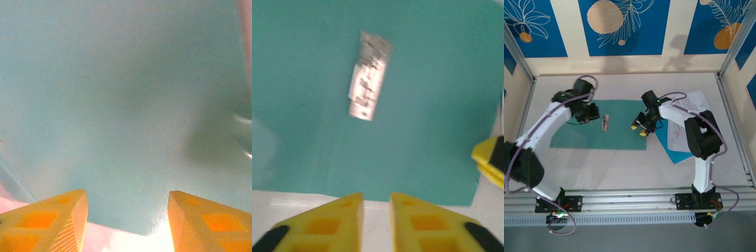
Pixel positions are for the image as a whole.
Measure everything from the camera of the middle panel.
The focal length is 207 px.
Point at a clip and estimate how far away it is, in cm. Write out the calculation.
Position in the image: (371, 75)
Edges: (360, 118), (377, 35)
Apparent span = √((377 - 360)² + (118 - 35)²) = 85 px
Actual span ≈ 10.3 cm
Depth = focal length · actual span / apparent span = 207 · 10.3 / 85 = 25.1 cm
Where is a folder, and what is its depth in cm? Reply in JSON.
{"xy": [430, 105], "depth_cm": 28.6}
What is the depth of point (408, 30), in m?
0.259
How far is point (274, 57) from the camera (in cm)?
22.1
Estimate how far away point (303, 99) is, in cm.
23.6
